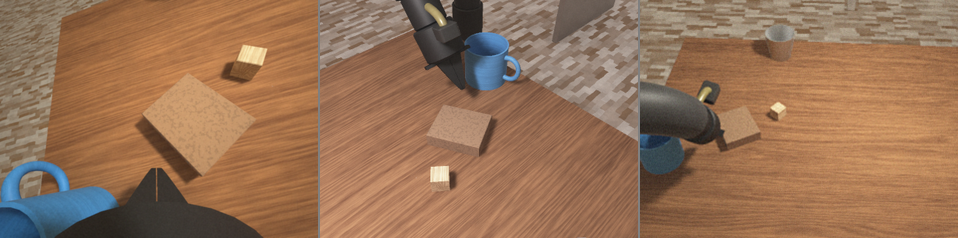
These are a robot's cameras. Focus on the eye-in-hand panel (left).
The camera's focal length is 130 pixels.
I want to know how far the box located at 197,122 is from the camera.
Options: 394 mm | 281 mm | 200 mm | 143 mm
143 mm
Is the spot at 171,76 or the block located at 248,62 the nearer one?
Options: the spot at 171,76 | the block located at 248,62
the block located at 248,62
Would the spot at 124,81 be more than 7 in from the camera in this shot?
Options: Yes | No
Yes
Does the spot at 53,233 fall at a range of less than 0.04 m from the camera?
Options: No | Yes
No
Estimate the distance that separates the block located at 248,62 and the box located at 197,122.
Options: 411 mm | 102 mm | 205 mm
102 mm
